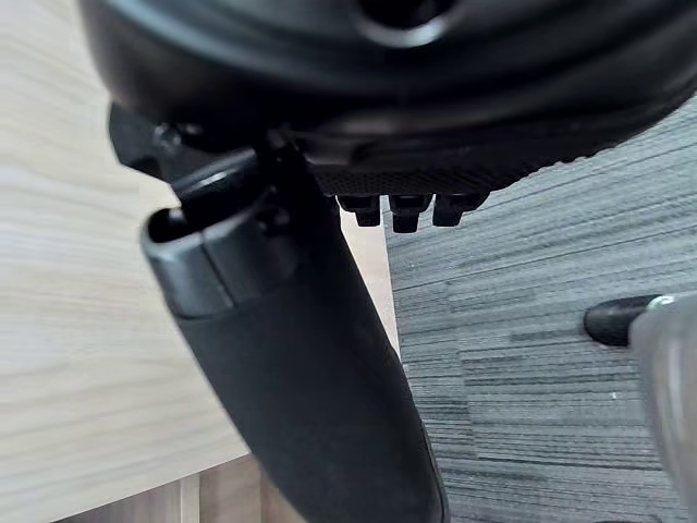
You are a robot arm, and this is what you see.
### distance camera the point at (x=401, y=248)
I'd estimate 0.709m.

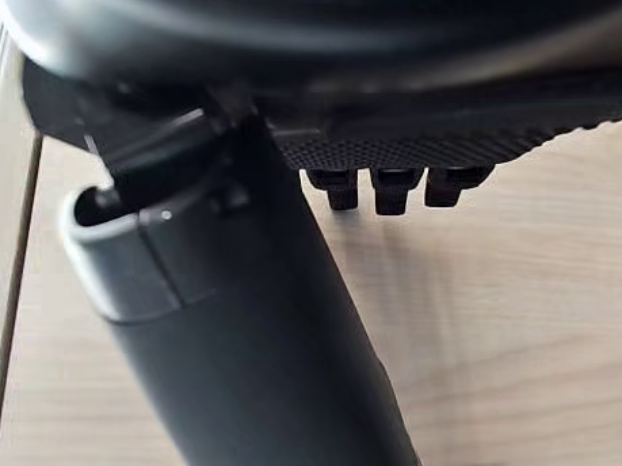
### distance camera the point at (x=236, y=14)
I'd estimate 0.045m.

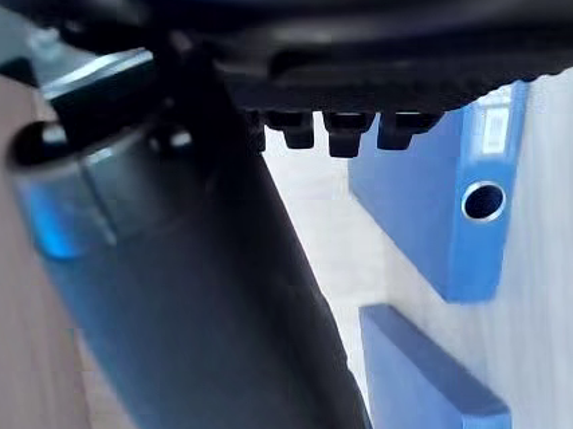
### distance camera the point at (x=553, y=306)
I'd estimate 0.234m.

